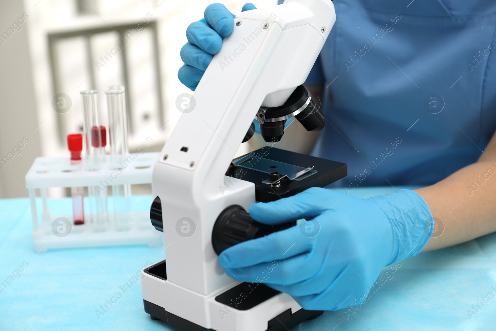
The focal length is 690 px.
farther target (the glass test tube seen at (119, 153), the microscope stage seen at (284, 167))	the glass test tube
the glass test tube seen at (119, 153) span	15.8 cm
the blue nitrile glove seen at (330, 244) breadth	9.7 cm
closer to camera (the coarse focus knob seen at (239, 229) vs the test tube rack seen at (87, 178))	the coarse focus knob
